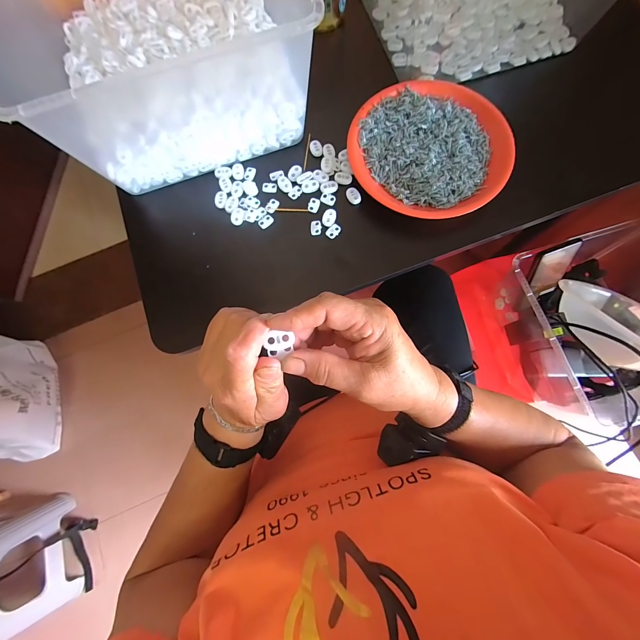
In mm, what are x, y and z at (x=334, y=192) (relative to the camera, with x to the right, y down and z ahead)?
(18, -163, 367)

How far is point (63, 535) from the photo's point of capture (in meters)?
0.925

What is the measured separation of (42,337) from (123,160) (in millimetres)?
1330

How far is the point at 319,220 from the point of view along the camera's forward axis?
1.178 ft

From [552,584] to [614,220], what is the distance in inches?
31.25

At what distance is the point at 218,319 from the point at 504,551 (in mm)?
234

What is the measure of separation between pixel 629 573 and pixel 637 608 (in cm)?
1.7

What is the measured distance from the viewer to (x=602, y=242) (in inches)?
22.44

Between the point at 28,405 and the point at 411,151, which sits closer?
the point at 411,151

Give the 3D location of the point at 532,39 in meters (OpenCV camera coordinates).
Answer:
(0.294, -0.387, 0.398)

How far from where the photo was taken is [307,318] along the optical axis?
0.191m

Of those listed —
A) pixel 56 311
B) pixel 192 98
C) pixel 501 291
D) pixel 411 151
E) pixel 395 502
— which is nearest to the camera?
pixel 395 502

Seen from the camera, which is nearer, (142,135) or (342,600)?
(342,600)

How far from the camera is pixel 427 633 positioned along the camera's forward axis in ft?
0.491

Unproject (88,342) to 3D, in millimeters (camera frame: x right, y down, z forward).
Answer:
(-919, 91, 1142)

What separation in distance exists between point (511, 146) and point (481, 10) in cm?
24.5

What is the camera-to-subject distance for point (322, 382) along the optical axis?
0.201 m

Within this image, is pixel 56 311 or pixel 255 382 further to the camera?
pixel 56 311

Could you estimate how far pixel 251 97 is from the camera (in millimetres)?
325

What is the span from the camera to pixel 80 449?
3.539ft

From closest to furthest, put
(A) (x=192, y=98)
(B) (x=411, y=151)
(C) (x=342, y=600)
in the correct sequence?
1. (C) (x=342, y=600)
2. (A) (x=192, y=98)
3. (B) (x=411, y=151)

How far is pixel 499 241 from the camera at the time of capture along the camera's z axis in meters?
0.951

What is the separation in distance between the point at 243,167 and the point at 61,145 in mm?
190
